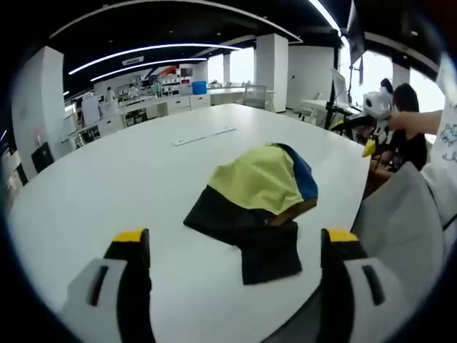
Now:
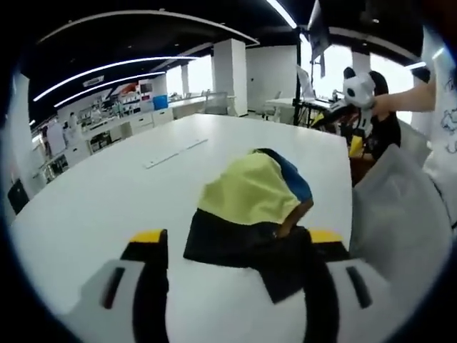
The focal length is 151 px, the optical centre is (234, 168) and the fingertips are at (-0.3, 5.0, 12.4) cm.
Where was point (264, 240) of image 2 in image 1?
[254, 225]
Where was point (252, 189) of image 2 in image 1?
[259, 178]
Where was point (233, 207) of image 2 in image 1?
[238, 190]
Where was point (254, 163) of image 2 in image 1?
[267, 155]
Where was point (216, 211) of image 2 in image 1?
[222, 190]
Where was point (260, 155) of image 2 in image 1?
[275, 149]
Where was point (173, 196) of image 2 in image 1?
[191, 172]
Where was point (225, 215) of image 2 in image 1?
[229, 195]
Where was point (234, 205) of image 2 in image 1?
[239, 188]
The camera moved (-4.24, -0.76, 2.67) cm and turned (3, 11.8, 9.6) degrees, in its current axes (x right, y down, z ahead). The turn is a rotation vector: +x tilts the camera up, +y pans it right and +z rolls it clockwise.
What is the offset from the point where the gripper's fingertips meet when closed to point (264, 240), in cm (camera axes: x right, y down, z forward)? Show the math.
Same point in image 1: (254, 225)
Lens distortion: small
Without the rotation = (254, 225) rotated by (-3, -11.8, -9.6) degrees = (233, 232)
Parallax in x = 233 - 264 = -31 px
Pixels from centre = 233 - 234 = -1 px
Depth = (focal length · move right - pixels from centre · move ahead) / parallax = (151 · (-4.24) - (-1) · 2.67) / (-31) = (-640.24 - (-2.67)) / (-31) = -637.57 / (-31) = 20.6 cm
Right of the camera ≈ 4.5 cm
Down from the camera ≈ 11.0 cm
Offset = (right, down, depth) - fingertips = (4.5, 11.0, 20.6) - (-0.3, 5.0, 12.4) = (4.8, 6.0, 8.2) cm
Would closing now pinch that exact spot? no
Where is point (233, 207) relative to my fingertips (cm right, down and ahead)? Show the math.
Same point in image 1: (238, 190)
Lens distortion: small
Without the rotation = (238, 190) rotated by (-3, -11.8, -9.6) degrees = (211, 200)
Parallax in x = 211 - 233 = -22 px
Pixels from centre = 211 - 234 = -23 px
Depth = (focal length · move right - pixels from centre · move ahead) / parallax = (151 · (-4.24) - (-23) · 2.67) / (-22) = (-640.24 - (-61.41)) / (-22) = -578.83 / (-22) = 26.3 cm
Right of the camera ≈ -0.2 cm
Down from the camera ≈ 7.0 cm
Offset = (right, down, depth) - fingertips = (-0.2, 7.0, 26.3) - (-0.3, 5.0, 12.4) = (0.1, 2.0, 13.9) cm
Would closing now pinch that exact spot? no
